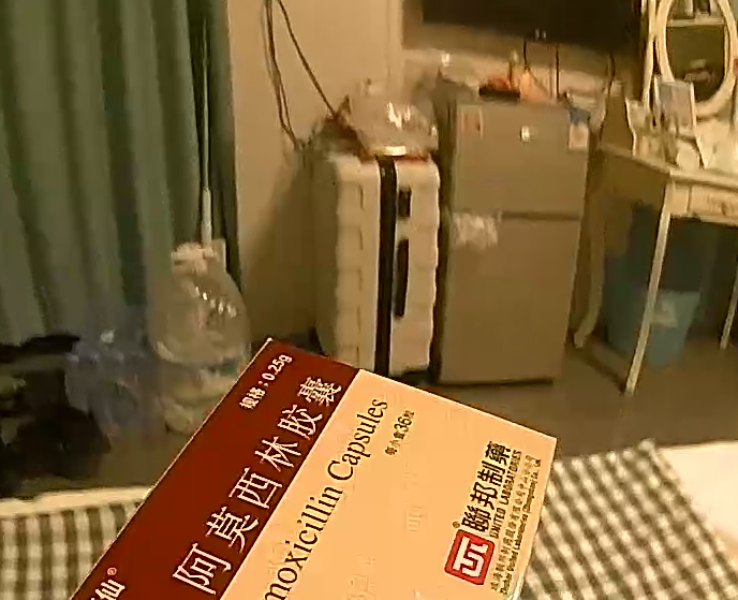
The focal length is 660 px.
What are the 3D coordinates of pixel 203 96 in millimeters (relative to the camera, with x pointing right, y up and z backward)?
(-458, 615, -1843)

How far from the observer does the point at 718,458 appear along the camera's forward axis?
542 millimetres

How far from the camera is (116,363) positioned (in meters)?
1.510

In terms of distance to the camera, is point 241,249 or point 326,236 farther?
point 241,249

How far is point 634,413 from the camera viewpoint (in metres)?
1.802

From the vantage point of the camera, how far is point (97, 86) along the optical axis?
5.782 ft

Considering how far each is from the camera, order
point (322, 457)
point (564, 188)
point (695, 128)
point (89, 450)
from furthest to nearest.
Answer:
point (695, 128), point (564, 188), point (89, 450), point (322, 457)

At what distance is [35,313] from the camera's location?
194.8cm

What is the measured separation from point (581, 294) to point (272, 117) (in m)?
1.152

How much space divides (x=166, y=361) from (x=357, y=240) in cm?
54.2

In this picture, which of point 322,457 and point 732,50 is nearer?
point 322,457

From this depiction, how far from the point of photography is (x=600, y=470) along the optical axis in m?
0.512

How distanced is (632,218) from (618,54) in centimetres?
53.8

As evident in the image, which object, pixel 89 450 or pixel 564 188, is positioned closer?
pixel 89 450

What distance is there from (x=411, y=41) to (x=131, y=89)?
2.662 feet

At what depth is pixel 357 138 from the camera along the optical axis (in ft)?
5.488

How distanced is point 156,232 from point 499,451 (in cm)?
193.4

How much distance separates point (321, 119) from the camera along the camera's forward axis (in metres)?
1.893

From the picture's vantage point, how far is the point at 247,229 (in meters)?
1.973

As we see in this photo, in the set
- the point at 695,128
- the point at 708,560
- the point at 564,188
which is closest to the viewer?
the point at 708,560

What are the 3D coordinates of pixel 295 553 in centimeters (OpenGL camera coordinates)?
(-1.2, -4.4, -10.8)

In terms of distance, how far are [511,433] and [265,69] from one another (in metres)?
1.841

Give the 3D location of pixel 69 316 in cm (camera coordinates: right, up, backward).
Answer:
(-95.5, -2.5, -197.5)
